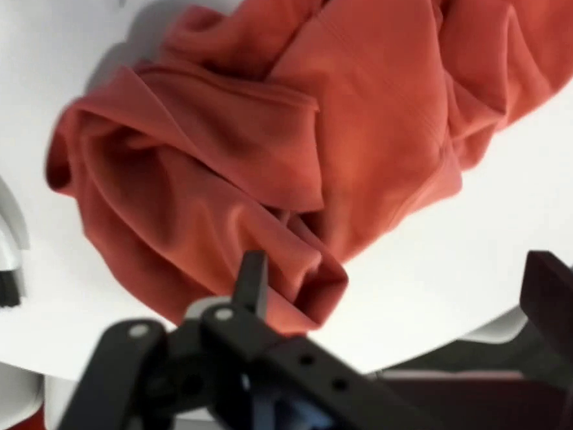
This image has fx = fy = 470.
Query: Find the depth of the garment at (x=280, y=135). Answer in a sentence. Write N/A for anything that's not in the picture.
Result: Looking through the camera, the garment at (x=280, y=135) is about 307 millimetres away.
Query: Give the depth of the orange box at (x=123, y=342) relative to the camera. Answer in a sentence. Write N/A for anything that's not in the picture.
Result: N/A
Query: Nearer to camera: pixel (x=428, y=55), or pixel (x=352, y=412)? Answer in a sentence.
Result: Of pixel (x=428, y=55) and pixel (x=352, y=412), the lower depth value goes to pixel (x=352, y=412).
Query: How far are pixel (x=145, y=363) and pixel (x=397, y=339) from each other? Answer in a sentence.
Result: The estimated distance from pixel (x=397, y=339) to pixel (x=145, y=363) is 528 millimetres.
